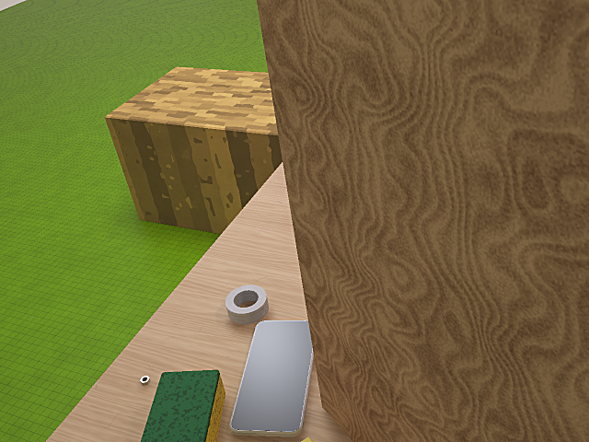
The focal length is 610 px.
Input: camera to the phone at (275, 380) distance pls
I need it in mm.
Output: Its depth is about 675mm.
Input: Estimate the distance between the camera and pixel (338, 228). I need it in mm.
Output: Around 439mm.
Input: Please report the distance between the lens and pixel (314, 279). I need it in mm.
Output: 518mm from the camera.
Input: Check whether pixel (250, 365) lies at a greater depth than pixel (212, 303).
Output: no
Input: What's the range from the camera to pixel (155, 123)? I need it in mm.
Output: Estimated at 1997mm.
Input: I'd like the distance from the camera to pixel (364, 403). I need it in mm.
Output: 538mm from the camera.
